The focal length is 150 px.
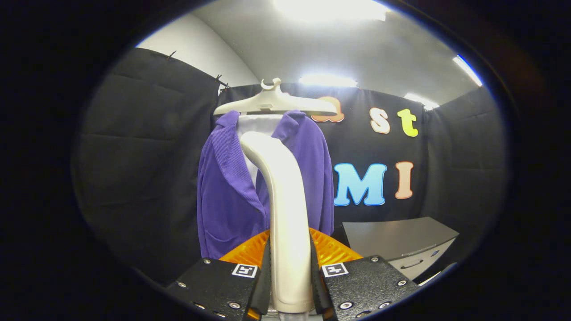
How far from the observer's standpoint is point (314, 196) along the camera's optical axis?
322 mm

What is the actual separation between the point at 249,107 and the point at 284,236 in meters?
0.41

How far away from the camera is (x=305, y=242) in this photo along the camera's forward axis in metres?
0.10

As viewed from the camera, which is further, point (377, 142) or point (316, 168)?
point (377, 142)

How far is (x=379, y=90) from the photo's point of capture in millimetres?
2551

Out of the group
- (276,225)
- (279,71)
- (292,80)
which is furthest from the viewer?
(292,80)

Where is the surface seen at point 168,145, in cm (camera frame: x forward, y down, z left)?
(63.9, -14.1, 71.8)

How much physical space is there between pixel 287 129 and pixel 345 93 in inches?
35.79

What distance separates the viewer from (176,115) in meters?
0.68

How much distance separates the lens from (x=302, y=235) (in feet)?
0.33

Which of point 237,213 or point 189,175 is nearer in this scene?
point 237,213

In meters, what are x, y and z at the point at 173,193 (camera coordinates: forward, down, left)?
(0.650, 0.187, 0.692)

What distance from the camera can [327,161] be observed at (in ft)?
1.13

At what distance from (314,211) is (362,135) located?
788mm

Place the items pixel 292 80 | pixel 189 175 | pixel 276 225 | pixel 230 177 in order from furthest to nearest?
1. pixel 292 80
2. pixel 189 175
3. pixel 230 177
4. pixel 276 225

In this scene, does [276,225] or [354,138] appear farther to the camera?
[354,138]

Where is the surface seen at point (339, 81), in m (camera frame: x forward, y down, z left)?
(2.595, -2.165, -1.106)

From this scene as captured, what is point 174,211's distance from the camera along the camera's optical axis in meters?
0.63

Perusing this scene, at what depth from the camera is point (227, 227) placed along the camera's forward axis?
33.3cm

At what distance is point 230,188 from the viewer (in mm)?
335

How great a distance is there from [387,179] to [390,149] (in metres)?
0.24

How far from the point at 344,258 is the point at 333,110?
38.9 centimetres

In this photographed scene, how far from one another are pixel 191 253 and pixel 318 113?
114.1 centimetres
